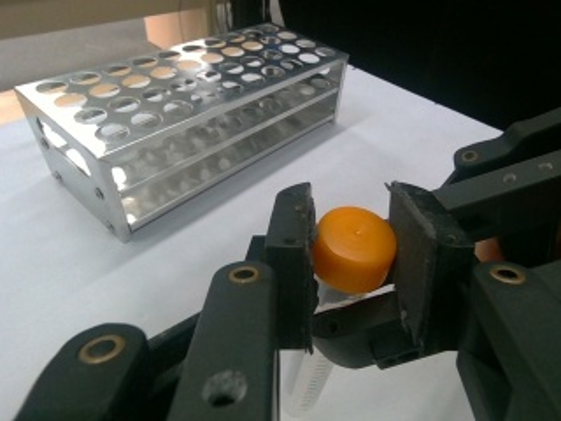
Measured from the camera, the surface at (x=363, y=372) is 8.3in away.
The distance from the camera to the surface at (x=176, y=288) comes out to 9.7in.
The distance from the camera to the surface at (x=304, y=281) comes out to 3.1in.
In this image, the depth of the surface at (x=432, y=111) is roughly 17.0in.
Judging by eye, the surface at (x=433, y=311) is 3.0in from the camera.
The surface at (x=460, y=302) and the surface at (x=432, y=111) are 16.1in apart.
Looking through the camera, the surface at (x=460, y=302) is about 2.9in away.
